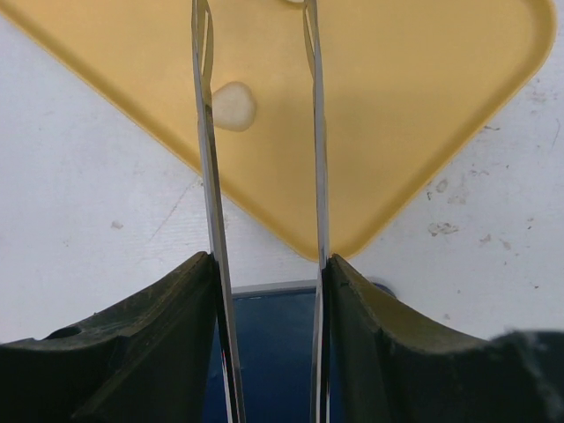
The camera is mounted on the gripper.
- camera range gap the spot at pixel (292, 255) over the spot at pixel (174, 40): 43 mm.
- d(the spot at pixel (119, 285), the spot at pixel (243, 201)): 120 mm.
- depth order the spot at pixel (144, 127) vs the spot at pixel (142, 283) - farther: The spot at pixel (142, 283).
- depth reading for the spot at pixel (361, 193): 270 mm.
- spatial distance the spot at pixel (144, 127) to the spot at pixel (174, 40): 58 mm.
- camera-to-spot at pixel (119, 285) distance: 292 mm.
